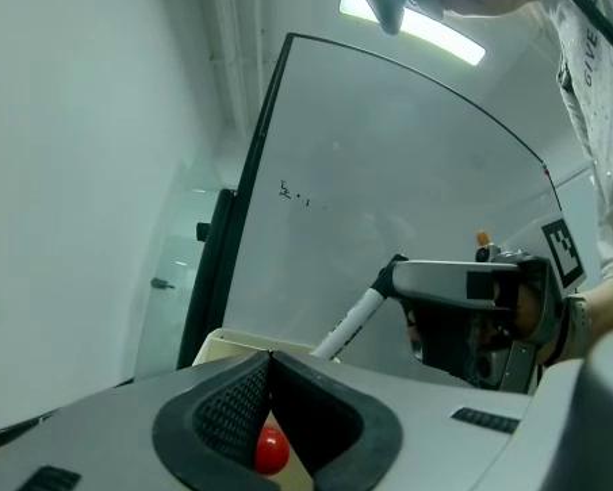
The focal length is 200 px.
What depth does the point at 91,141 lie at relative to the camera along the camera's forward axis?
0.817m

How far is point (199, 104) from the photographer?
2.072 meters

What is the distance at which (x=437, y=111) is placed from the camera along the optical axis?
459 mm

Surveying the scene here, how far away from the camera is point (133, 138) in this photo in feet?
3.908

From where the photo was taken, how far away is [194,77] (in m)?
1.814

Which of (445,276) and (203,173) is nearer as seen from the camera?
(445,276)

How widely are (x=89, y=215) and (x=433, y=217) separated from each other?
175.9 cm

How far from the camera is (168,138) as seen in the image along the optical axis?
163.8cm

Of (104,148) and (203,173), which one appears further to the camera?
(203,173)

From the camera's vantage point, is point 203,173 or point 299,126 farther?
point 203,173

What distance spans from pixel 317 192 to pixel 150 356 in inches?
88.47

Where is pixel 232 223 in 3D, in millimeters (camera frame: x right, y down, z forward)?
(-93, -28, 245)

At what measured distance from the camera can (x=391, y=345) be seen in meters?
0.248

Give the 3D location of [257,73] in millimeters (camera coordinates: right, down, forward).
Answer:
(-599, -2497, 2407)

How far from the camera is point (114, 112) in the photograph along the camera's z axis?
94.1 centimetres

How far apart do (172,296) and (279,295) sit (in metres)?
2.156

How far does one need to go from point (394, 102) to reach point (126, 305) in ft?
6.931
